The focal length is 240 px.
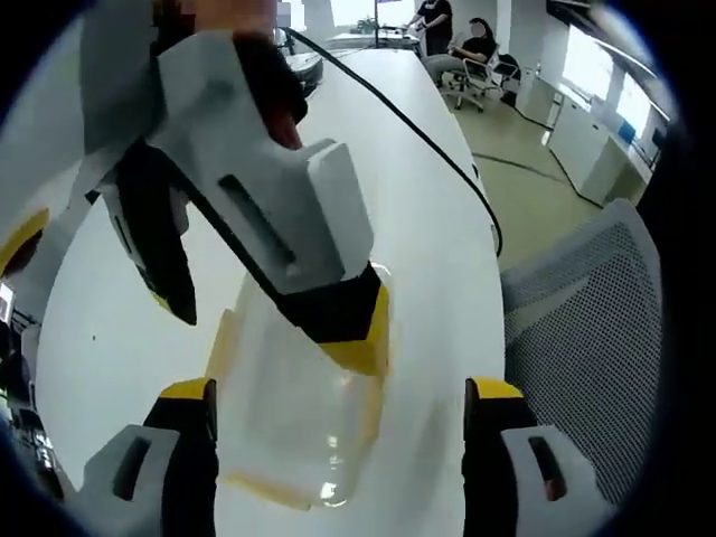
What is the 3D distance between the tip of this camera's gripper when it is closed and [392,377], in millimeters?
87

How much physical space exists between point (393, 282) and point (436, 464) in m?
0.18

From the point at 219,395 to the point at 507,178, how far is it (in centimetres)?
205.1

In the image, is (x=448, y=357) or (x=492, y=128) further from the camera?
(x=492, y=128)

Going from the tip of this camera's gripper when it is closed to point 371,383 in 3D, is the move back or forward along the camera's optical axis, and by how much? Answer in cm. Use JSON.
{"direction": "forward", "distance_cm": 6.4}

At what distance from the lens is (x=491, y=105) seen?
222.0 cm

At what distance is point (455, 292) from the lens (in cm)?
22.3

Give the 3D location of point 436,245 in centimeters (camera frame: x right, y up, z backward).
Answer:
(9.7, 2.8, -25.2)

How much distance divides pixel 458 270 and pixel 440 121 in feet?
1.19

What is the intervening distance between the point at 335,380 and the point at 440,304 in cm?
12.2

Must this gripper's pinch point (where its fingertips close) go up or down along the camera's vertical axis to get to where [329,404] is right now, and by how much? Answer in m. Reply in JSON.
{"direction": "down", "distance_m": 0.065}

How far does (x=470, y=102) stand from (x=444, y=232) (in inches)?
122.54

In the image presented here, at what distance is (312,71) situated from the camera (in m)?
0.53

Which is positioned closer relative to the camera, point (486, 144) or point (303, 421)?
point (303, 421)

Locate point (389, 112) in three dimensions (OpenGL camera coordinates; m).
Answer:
(0.085, 0.339, -0.423)

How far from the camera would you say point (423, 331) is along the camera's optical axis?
8.15 inches

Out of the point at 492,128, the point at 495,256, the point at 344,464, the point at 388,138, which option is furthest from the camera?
the point at 492,128

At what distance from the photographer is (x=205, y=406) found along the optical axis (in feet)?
0.20

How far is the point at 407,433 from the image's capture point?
0.16m

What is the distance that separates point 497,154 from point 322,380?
2.23 m

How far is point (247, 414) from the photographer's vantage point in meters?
0.18

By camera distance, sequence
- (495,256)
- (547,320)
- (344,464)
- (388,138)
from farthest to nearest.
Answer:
(388,138), (495,256), (547,320), (344,464)

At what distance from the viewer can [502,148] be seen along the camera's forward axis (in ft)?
5.48

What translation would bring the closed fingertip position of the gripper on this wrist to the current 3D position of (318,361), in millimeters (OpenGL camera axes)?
(-26, -31, -76)

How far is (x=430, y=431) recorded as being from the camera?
0.526 feet

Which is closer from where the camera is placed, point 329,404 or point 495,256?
point 329,404

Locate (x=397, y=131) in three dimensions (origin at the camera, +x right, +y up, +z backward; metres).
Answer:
(0.088, 0.256, -0.378)
